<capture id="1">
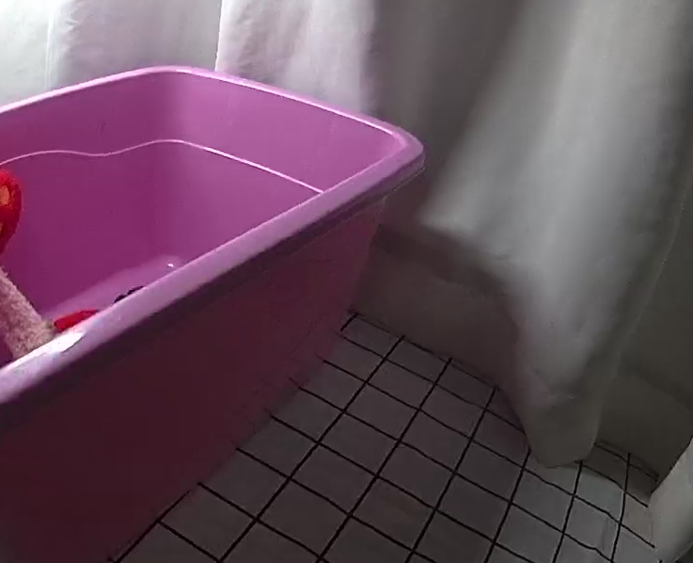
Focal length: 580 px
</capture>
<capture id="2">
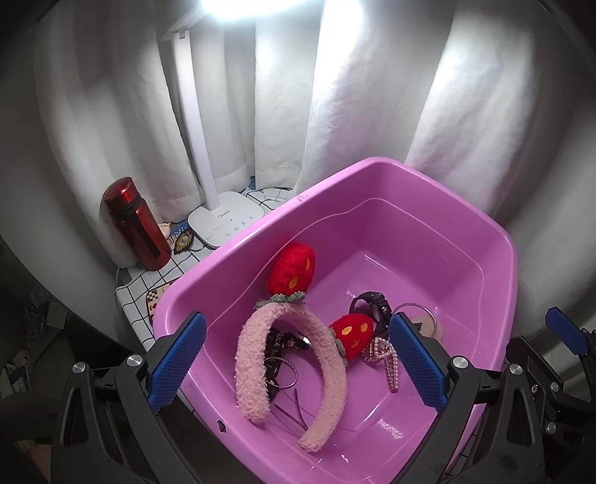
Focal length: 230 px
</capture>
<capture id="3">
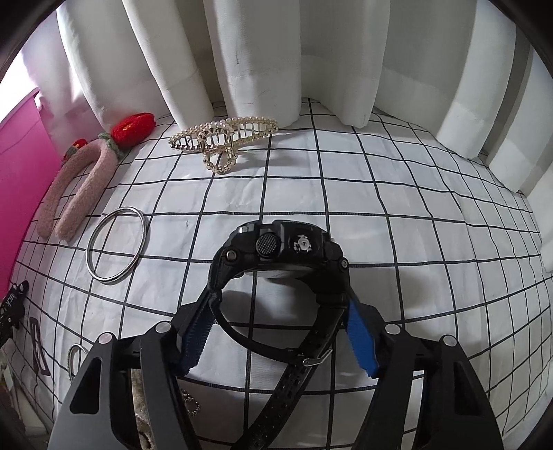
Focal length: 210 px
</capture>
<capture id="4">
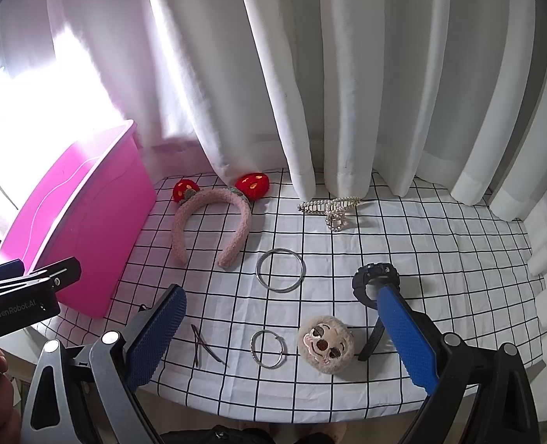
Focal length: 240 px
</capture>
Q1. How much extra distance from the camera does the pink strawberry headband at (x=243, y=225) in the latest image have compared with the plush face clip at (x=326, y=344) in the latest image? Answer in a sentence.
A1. Subtracting the depth of the plush face clip at (x=326, y=344) in the latest image from that of the pink strawberry headband at (x=243, y=225) in the latest image gives 13.9 cm.

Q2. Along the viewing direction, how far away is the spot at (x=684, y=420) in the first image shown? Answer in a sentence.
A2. The photo places the spot at (x=684, y=420) in the first image shown at a depth of 42.5 cm.

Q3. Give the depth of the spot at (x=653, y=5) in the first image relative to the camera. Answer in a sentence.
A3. Looking through the camera, the spot at (x=653, y=5) in the first image is about 27.5 cm away.

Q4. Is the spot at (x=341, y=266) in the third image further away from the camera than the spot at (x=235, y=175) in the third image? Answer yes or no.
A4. No.

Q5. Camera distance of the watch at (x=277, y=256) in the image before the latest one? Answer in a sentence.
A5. The watch at (x=277, y=256) in the image before the latest one appears at a camera distance of 8.3 cm.

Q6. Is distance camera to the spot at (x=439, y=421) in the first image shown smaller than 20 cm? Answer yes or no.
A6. No.

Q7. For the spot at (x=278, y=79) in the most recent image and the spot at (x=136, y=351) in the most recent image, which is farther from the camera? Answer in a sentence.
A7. Looking at the spot at (x=278, y=79) in the most recent image and the spot at (x=136, y=351) in the most recent image, the one further back is the spot at (x=278, y=79) in the most recent image.

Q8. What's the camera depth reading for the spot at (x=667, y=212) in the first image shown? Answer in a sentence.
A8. The camera's distance to the spot at (x=667, y=212) in the first image shown comes out to 31.5 cm.

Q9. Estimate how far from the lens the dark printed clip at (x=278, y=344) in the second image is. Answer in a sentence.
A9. The dark printed clip at (x=278, y=344) in the second image sits 29.6 cm from the camera.

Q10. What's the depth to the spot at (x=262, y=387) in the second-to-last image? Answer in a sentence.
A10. Measured from the camera, the spot at (x=262, y=387) in the second-to-last image is 9.5 cm away.

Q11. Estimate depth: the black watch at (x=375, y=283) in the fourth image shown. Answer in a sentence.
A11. Seen from the camera, the black watch at (x=375, y=283) in the fourth image shown lies at a depth of 27.6 cm.

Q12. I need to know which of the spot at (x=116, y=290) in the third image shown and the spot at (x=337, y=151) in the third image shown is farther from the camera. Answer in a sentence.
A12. Of the spot at (x=116, y=290) in the third image shown and the spot at (x=337, y=151) in the third image shown, the one farther from the camera is the spot at (x=337, y=151) in the third image shown.

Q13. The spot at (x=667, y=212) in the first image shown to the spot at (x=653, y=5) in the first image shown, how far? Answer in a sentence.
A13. The spot at (x=667, y=212) in the first image shown and the spot at (x=653, y=5) in the first image shown are 12.4 cm apart.

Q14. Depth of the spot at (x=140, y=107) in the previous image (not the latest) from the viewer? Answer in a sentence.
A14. The spot at (x=140, y=107) in the previous image (not the latest) sits 21.9 cm from the camera.

